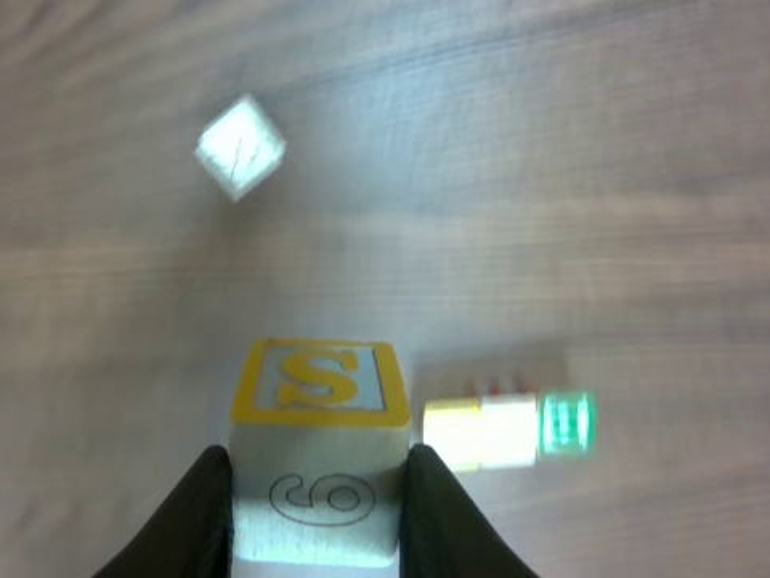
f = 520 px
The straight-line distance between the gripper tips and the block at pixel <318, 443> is 1.5 centimeters.
